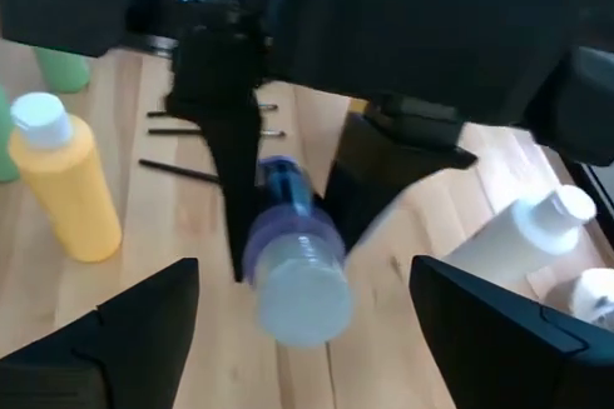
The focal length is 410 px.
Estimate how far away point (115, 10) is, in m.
0.098
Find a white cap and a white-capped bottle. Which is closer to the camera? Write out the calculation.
White cap: at (40, 115), depth ≈ 22.9 cm
White-capped bottle: at (526, 237), depth ≈ 27.9 cm
Comparison: 22.9 < 27.9
Closer: white cap
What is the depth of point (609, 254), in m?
0.458
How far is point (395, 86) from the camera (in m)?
0.067
